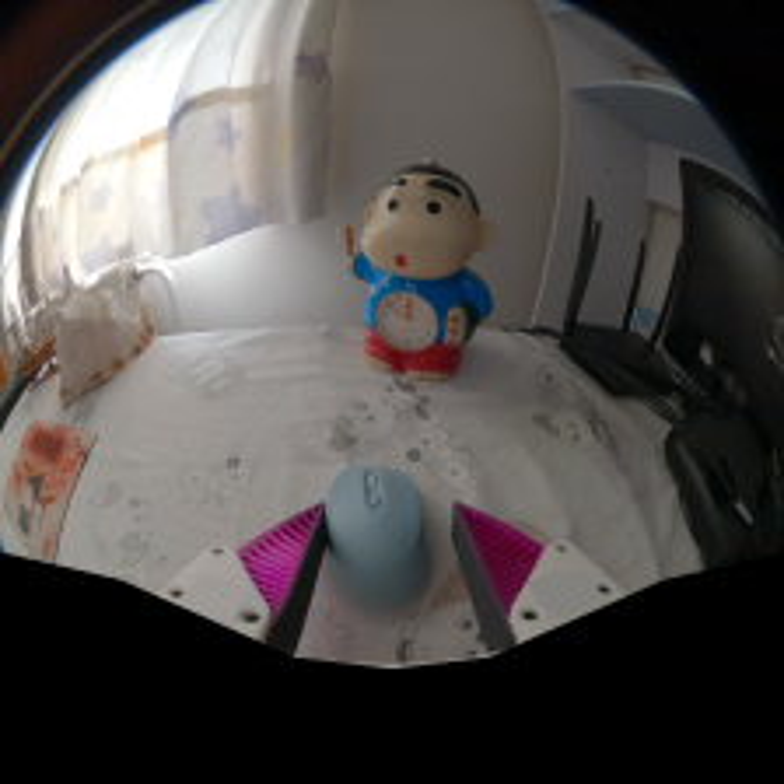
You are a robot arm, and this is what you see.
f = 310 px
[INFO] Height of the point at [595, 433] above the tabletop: 0.0 inches
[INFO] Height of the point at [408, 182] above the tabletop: 7.7 inches
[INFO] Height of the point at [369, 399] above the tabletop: 0.0 inches
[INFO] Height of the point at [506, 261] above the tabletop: 2.3 inches
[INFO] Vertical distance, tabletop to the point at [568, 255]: 4.2 inches
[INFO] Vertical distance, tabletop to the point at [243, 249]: 2.8 inches
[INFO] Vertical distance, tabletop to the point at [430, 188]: 7.5 inches
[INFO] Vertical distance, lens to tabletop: 7.6 inches
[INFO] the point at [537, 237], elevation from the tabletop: 4.9 inches
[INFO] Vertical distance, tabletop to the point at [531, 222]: 6.1 inches
